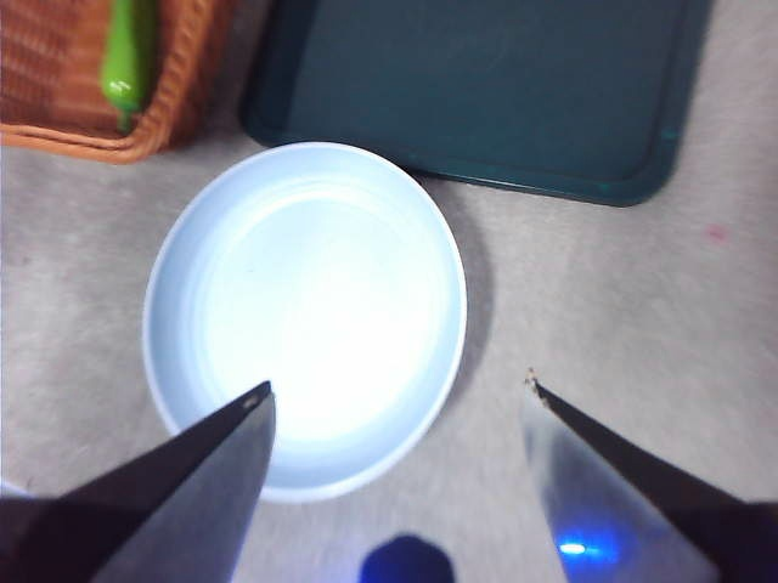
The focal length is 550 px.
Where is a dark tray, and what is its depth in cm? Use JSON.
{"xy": [557, 97], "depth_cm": 29.8}
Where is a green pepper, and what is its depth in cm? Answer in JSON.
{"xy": [128, 63], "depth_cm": 34.4}
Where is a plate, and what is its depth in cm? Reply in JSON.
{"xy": [309, 276], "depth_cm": 32.8}
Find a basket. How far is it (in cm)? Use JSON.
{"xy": [55, 109], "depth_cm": 39.1}
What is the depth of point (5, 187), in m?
0.41
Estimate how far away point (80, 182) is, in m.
0.39
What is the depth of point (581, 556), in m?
0.10
